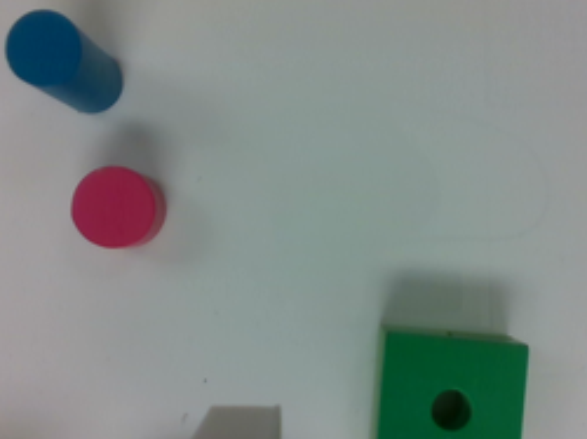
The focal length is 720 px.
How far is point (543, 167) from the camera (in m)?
0.33
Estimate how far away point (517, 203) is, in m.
0.33
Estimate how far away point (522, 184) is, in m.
0.33
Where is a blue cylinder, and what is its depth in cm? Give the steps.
Pixel: (52, 55)
Edge pixels: (49, 91), (81, 34)
Size in the image = sqrt((81 - 49)**2 + (91 - 34)**2) = 65 px
Physical size ~ 2.5 cm
Distance = focal length * physical size / size in the image = 720 * 2.5 / 65 = 27.7 cm
